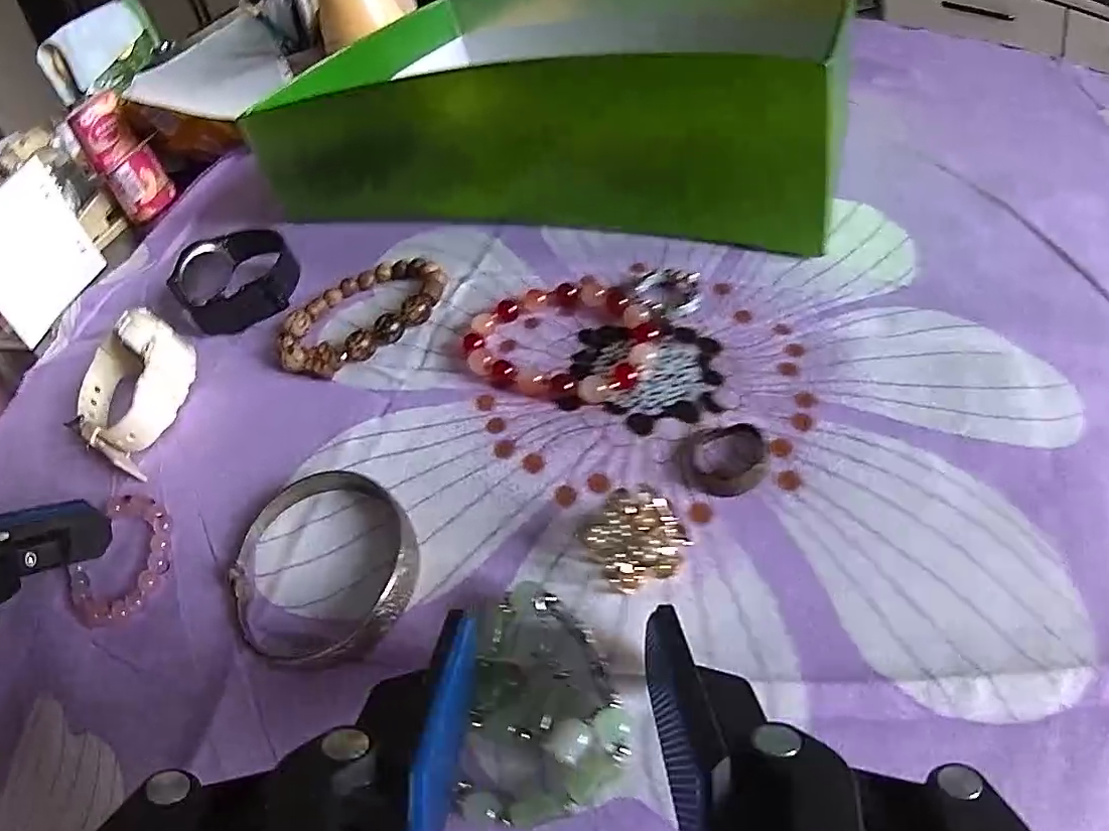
<question>Would the black watch need a longer hook than the gold charm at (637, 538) to pull it in to the camera?</question>
<answer>yes</answer>
<question>If the black watch and the gold charm swapped places, which one would move rightward in the picture, the black watch or the gold charm?</question>
<answer>the black watch</answer>
<question>If you walked around to the far side and faced the camera, would the gold charm be on your left or right relative to the black watch?</question>
<answer>left</answer>
<question>If a point cloud filter discards everything nearer than a cutoff distance, which of the gold charm or the black watch could survive while the other is cut?</question>
<answer>the black watch</answer>
